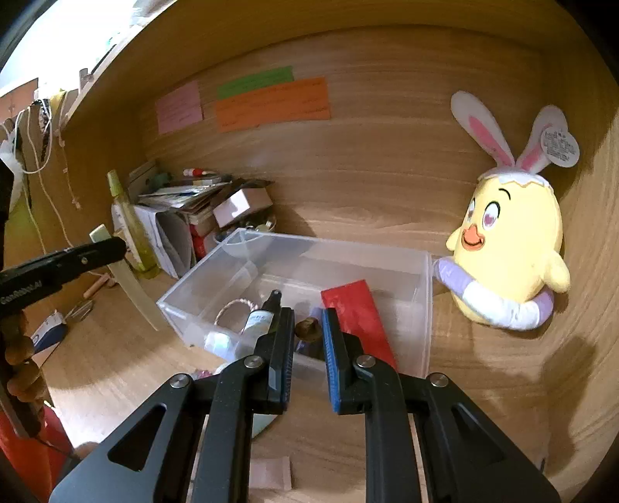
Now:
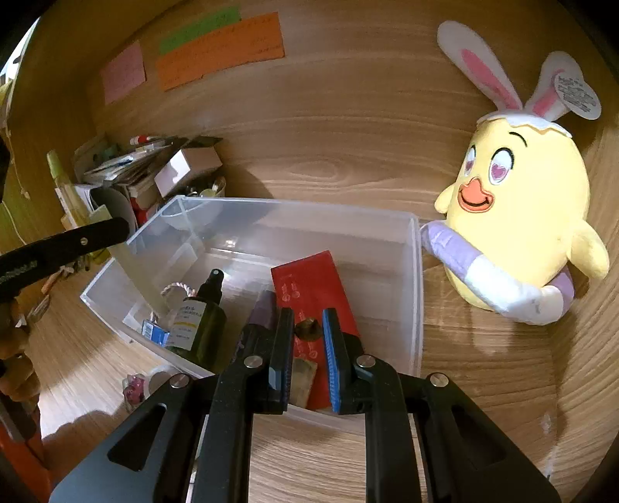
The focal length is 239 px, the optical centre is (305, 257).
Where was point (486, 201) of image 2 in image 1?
[480, 242]
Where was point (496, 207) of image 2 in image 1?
[486, 245]
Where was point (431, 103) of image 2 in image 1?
[444, 161]
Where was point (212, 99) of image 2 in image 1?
[267, 147]
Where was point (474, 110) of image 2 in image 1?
[479, 165]
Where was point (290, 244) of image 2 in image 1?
[334, 274]
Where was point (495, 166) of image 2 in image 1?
[487, 216]
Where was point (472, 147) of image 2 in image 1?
[473, 200]
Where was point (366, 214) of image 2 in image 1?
[394, 253]
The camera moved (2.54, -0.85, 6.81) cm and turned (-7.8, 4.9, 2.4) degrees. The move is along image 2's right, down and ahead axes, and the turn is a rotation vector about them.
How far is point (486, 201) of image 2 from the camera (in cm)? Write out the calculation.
Match in image 1: (480, 242)
Lens distortion: too large to triangulate
Depth by eye ≈ 13.2 cm
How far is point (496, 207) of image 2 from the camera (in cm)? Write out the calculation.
Match in image 1: (486, 245)
Lens distortion: too large to triangulate
Depth by eye ≈ 12.4 cm
